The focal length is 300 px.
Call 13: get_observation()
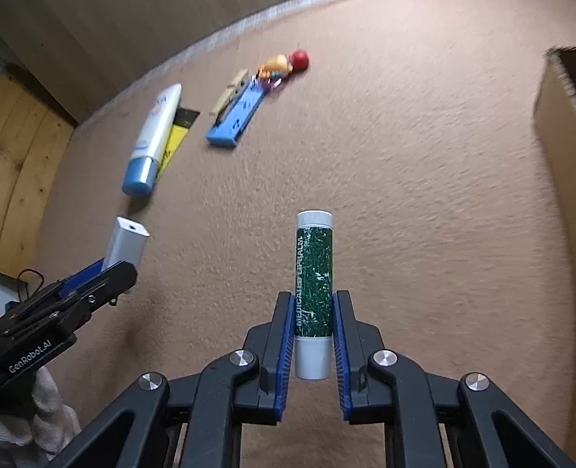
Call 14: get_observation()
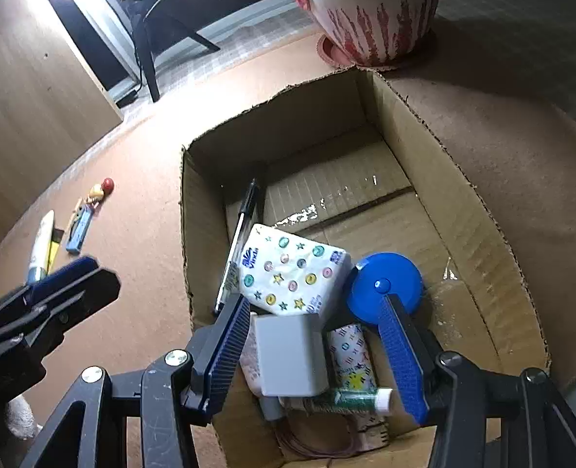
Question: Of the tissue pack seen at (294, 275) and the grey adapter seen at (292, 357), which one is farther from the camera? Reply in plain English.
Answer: The more distant is the tissue pack.

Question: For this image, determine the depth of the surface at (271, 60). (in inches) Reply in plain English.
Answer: It's about 15 inches away.

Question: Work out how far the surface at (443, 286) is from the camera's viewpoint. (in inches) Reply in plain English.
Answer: Roughly 7 inches.

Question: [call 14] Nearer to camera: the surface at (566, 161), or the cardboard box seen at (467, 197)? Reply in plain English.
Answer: The cardboard box seen at (467, 197), I think.

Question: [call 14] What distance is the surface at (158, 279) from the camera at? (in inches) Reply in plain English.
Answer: 11 inches from the camera.

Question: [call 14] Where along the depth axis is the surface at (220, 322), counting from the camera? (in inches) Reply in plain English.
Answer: The surface at (220, 322) sits about 4 inches away.

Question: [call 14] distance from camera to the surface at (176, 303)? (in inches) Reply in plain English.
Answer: Maybe 10 inches.

